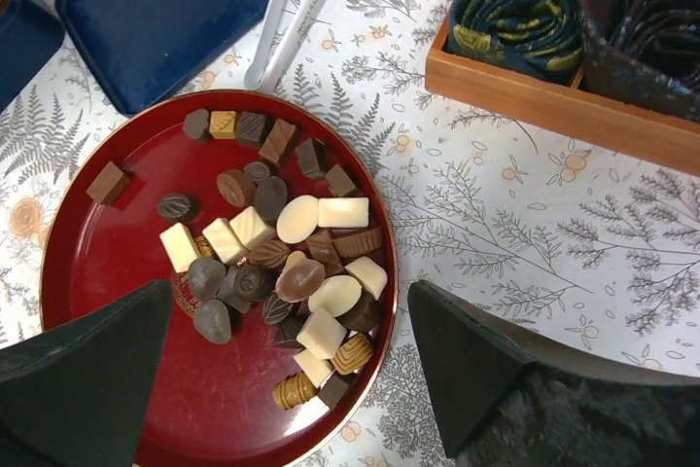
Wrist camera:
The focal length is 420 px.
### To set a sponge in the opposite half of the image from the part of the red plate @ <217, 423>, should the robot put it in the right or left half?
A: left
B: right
B

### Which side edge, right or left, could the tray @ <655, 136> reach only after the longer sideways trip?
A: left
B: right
A

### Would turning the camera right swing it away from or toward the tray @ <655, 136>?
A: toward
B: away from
A

